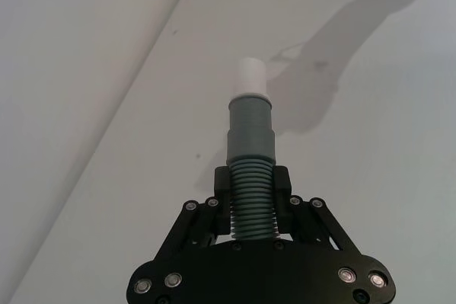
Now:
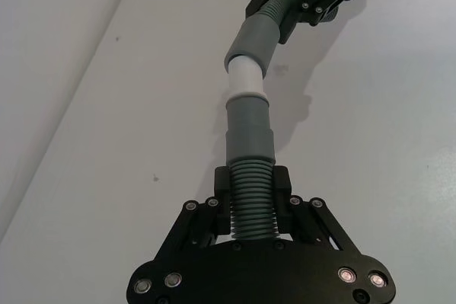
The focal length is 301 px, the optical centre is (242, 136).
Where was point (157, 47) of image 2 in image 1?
[208, 41]
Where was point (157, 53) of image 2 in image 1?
[208, 47]
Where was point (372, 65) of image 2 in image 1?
[414, 61]
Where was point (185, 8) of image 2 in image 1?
[236, 6]
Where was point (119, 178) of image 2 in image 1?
[167, 154]
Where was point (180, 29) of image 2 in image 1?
[230, 25]
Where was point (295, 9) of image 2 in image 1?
moved
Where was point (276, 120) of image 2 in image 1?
[312, 110]
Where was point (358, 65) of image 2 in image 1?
[400, 60]
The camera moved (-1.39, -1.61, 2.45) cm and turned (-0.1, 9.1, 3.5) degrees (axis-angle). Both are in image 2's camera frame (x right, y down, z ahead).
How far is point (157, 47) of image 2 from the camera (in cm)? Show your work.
In image 1: (208, 41)
Lens distortion: small
Without the rotation = (208, 41) rotated by (0.1, -9.1, -3.5) degrees = (152, 41)
Disparity in y = 41 - 47 = -6 px, too small to triangulate
Depth ≈ 46.5 cm
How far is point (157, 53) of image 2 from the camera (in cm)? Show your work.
In image 1: (208, 47)
Lens distortion: small
Without the rotation = (208, 47) rotated by (0.1, -9.1, -3.5) degrees = (153, 47)
Disparity in y = 47 - 53 = -6 px, too small to triangulate
Depth ≈ 45.5 cm
